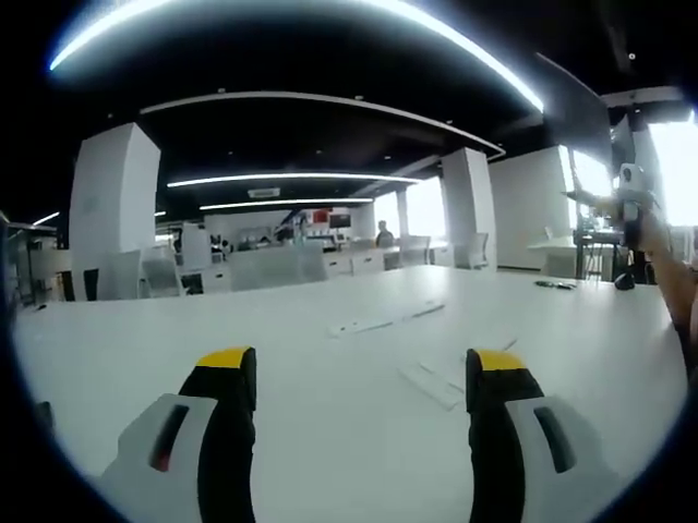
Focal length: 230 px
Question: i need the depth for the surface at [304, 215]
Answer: 512.8 centimeters or so.

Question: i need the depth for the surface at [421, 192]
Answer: 494.3 centimeters or so.

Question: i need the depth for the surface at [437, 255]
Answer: 316.4 centimeters or so.

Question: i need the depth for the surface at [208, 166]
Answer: 324.8 centimeters or so.

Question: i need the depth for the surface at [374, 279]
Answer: 104.8 centimeters or so.

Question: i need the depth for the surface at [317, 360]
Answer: 32.2 centimeters or so.

